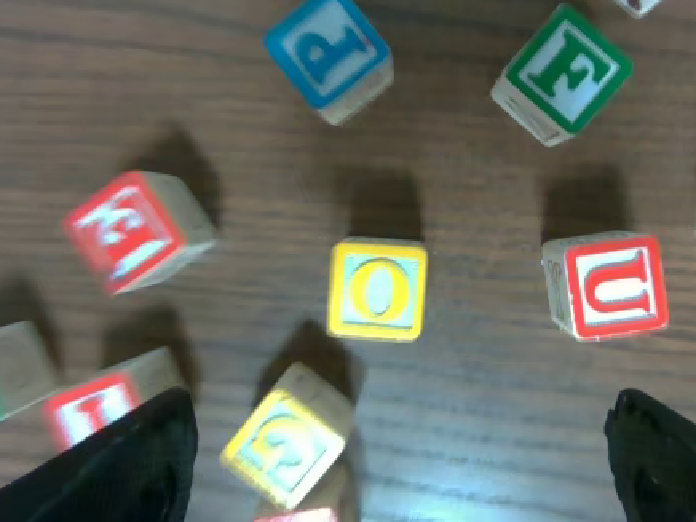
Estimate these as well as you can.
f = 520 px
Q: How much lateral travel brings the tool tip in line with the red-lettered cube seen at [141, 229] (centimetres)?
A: 8.1 to the left
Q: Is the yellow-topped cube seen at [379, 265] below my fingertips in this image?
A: no
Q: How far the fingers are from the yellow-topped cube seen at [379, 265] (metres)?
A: 0.072
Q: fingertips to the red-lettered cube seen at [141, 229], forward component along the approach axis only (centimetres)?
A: 7.8
